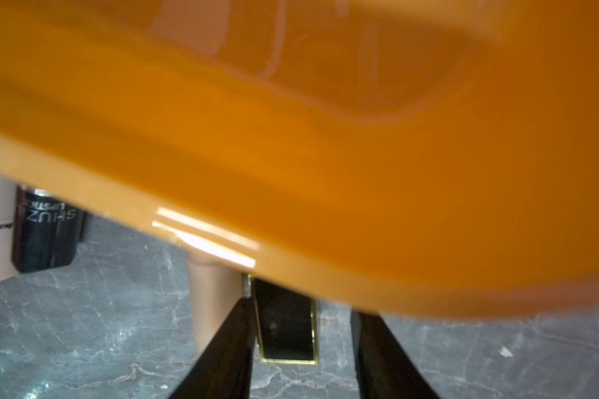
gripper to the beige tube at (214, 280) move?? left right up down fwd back left by 3.2 centimeters, up by 1.3 centimeters, forward by 0.3 centimeters
